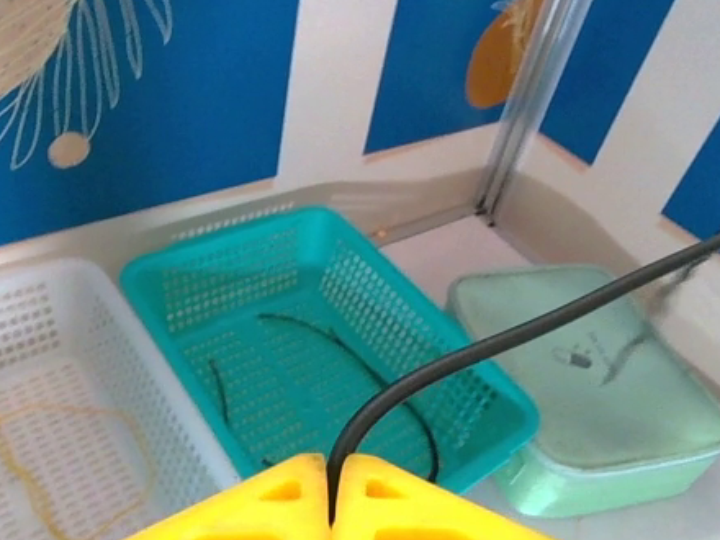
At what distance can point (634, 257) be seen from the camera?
0.877 meters

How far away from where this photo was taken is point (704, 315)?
0.824m

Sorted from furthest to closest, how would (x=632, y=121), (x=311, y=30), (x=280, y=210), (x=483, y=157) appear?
(x=483, y=157) > (x=632, y=121) > (x=280, y=210) > (x=311, y=30)

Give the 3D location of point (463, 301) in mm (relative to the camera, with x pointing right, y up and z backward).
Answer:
(109, -34, -692)

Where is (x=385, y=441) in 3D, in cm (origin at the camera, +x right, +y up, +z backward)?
(2.5, -17.0, -64.8)

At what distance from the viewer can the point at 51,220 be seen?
586mm

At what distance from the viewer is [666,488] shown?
2.095ft

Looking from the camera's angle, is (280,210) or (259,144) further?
(280,210)

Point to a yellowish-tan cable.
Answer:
[22,477]

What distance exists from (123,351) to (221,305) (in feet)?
0.521

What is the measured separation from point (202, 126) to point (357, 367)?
30.3 centimetres

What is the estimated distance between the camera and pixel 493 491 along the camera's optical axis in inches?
24.86

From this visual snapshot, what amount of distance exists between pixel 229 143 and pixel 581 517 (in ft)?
1.662

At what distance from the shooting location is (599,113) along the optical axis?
2.805 feet

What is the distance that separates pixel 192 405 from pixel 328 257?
0.283 meters

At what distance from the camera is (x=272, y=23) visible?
0.599m

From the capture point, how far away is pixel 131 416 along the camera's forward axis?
0.575 m

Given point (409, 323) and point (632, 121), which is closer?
point (409, 323)
